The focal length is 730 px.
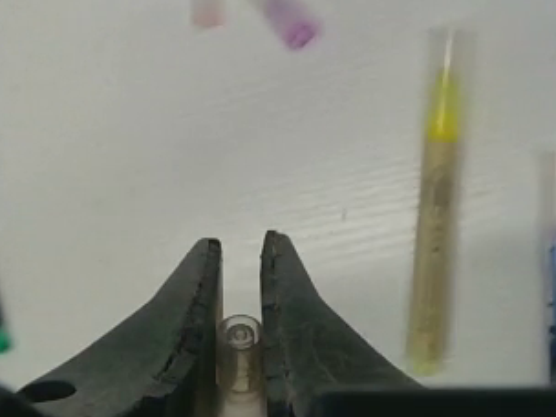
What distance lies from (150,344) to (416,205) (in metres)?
0.176

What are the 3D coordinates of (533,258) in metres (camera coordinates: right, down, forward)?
(0.084, 0.016, 0.239)

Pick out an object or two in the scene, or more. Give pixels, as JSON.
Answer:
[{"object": "pale clear cap", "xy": [240, 392]}]

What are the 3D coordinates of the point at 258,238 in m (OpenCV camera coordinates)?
(-0.008, 0.011, 0.282)

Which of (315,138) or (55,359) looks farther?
(55,359)

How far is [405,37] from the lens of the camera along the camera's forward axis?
0.257m

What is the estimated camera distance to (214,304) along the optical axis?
0.351ft

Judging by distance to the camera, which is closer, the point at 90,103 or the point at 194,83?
the point at 194,83

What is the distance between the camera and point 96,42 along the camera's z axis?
0.317 m

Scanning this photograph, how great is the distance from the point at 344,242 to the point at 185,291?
0.529 feet

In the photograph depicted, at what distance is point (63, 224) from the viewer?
324mm

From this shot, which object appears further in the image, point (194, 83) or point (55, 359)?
point (55, 359)

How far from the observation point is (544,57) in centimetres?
23.7

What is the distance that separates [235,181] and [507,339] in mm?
116

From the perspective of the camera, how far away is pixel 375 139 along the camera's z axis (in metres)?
0.262

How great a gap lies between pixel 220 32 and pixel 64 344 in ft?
0.502

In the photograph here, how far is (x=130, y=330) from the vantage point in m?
0.099

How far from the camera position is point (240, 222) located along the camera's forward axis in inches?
11.22
